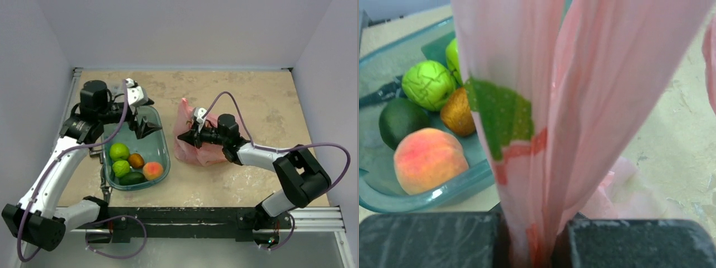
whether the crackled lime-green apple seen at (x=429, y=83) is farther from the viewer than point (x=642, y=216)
yes
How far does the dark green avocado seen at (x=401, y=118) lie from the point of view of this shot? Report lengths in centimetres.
29.0 cm or so.
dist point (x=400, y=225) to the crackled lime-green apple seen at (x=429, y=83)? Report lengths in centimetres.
It's about 31.4 cm.
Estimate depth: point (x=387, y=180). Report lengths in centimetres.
Approximately 29.4 cm.
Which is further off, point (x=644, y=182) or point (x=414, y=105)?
Looks like point (x=414, y=105).
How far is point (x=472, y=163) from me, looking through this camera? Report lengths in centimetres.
30.3 cm, roughly.
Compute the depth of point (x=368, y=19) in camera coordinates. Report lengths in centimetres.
It's 55.0 cm away.
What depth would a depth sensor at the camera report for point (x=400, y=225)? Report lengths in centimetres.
3.2 cm, roughly.
